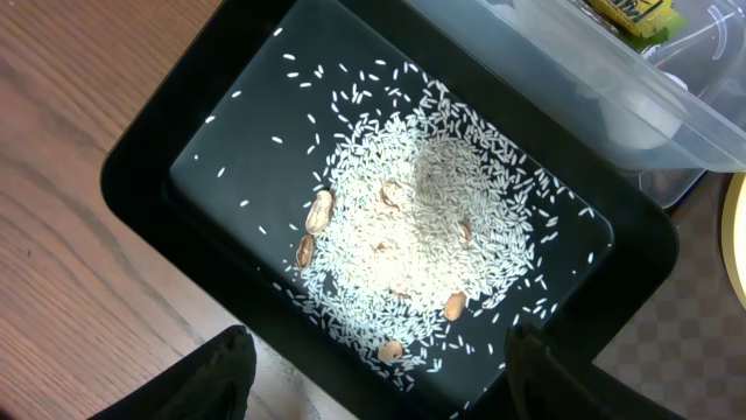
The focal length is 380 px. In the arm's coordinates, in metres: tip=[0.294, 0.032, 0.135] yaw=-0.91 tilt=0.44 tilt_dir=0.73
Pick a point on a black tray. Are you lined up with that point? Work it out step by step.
Black tray: at (169, 196)
Where the gripper would land: (380, 260)
Error right in the image ≈ -0.138 m
Error up in the image ≈ 0.038 m
Image right, in the arm's axes = (cos(yaw), sin(yaw)) = (cos(-0.91), sin(-0.91)) = (0.614, -0.790)
Image up, in the arm's axes = (-sin(yaw), cos(yaw)) = (0.790, 0.614)
Move = error right × image right + error up × image up = -0.138 × (0.614, -0.790) + 0.038 × (0.790, 0.614) = (-0.055, 0.132) m
New position = tip + move = (0.294, 0.032) + (-0.055, 0.132) = (0.239, 0.164) m
Distance to move = √((-0.055)² + 0.132²) = 0.143 m
Lined up (within 0.02 m)? 0.143 ≥ 0.02, so no
